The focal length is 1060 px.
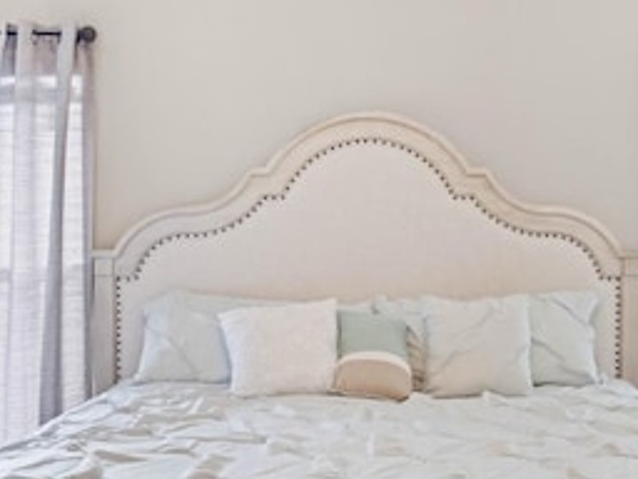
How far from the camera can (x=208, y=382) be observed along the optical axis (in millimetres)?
3746

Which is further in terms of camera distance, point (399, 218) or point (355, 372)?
point (399, 218)

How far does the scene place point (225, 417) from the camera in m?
3.02

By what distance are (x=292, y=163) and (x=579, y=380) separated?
1.38 m

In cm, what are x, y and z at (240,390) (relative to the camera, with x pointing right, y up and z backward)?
(-26, -50, -349)

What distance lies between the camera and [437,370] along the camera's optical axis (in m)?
3.58

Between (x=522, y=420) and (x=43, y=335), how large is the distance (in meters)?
2.01

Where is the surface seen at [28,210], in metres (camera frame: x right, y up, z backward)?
(-1.12, 0.11, -4.17)

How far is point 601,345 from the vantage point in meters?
4.05

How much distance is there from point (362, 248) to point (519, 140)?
30.4 inches

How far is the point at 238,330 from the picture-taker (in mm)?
3651

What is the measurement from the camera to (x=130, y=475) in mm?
2275

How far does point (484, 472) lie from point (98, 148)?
2529 mm

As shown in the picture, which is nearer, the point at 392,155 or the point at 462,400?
the point at 462,400

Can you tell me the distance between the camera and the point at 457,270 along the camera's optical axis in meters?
4.10

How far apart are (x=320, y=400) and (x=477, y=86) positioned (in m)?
1.59

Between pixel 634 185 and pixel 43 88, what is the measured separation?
7.76 feet

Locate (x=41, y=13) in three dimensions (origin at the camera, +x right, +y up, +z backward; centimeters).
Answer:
(-110, 90, -432)

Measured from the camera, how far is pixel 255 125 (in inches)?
168

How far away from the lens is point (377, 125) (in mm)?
4156
